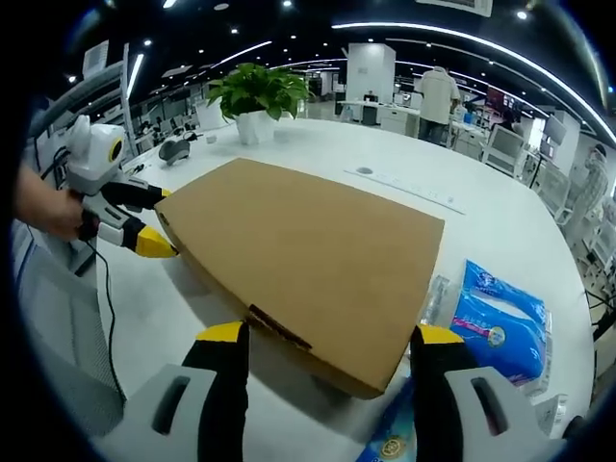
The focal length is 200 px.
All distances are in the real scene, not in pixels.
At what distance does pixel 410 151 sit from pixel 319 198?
61.3 cm

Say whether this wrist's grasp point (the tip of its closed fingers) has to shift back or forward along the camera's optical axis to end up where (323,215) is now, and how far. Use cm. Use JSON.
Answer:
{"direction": "forward", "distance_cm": 2.5}

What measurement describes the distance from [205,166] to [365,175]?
1.531ft

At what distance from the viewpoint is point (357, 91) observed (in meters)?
4.345

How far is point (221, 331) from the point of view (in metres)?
0.091

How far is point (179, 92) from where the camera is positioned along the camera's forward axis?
13.779ft

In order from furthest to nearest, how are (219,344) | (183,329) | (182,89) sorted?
1. (182,89)
2. (183,329)
3. (219,344)

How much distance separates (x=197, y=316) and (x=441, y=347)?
0.226 m

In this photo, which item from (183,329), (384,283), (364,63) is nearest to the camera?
(384,283)

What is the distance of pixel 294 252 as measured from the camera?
12.4cm

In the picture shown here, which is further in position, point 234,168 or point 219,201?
point 234,168

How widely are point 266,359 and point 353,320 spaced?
119mm

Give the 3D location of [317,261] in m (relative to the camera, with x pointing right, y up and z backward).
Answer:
(-0.004, -0.015, -0.119)

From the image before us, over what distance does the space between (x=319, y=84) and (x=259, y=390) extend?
696.7 cm

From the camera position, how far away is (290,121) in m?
1.017

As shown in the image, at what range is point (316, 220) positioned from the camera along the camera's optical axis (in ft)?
0.484

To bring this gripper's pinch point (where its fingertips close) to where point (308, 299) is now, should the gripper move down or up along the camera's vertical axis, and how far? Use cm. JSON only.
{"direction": "up", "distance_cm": 2.3}

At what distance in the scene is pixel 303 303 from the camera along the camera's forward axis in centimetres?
9.7

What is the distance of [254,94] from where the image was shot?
50.8 centimetres

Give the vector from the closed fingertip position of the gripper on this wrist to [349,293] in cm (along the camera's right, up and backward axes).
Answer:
(0.2, 2.5, 2.6)

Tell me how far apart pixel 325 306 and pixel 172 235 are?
6.42 inches

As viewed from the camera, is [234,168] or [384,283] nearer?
[384,283]

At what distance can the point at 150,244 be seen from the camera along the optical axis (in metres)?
0.142

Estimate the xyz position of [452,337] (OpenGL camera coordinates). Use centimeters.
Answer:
(6.8, -5.4, -8.1)

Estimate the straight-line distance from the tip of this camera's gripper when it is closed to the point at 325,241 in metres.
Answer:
0.053

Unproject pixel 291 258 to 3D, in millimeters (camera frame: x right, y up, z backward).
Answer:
(-19, -14, -120)
